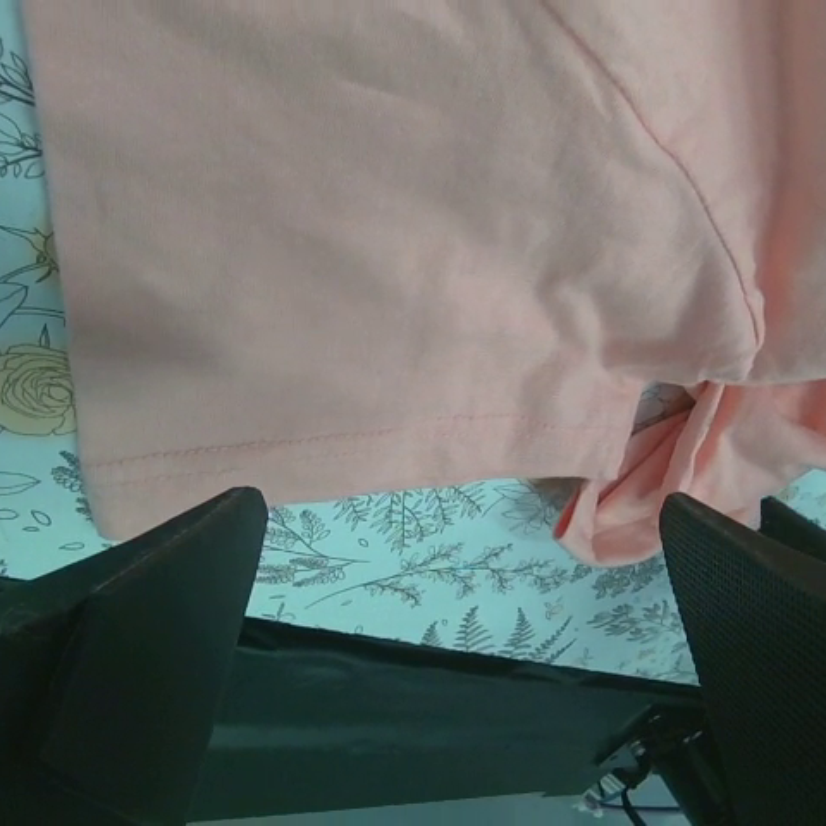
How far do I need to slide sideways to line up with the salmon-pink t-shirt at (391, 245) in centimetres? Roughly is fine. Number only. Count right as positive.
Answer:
-2
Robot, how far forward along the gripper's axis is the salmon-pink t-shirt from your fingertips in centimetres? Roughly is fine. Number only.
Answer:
6
